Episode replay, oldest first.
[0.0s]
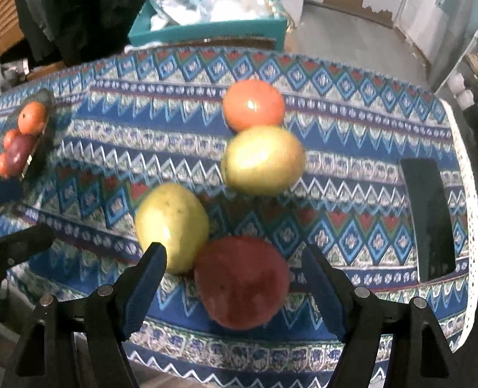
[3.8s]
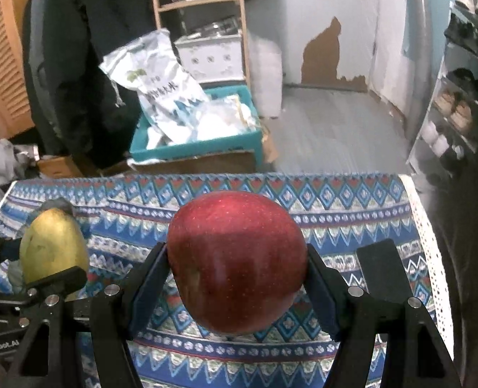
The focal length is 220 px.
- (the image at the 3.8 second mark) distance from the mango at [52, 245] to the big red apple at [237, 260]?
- About 0.135 m
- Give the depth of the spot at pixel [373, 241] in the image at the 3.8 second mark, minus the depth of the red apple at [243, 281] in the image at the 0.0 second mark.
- 0.179 m
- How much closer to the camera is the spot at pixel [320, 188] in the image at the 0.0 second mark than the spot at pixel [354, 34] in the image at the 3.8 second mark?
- 0.873 m
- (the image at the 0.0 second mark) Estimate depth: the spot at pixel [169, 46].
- About 0.389 m
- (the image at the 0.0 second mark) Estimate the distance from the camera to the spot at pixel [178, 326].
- About 0.166 m
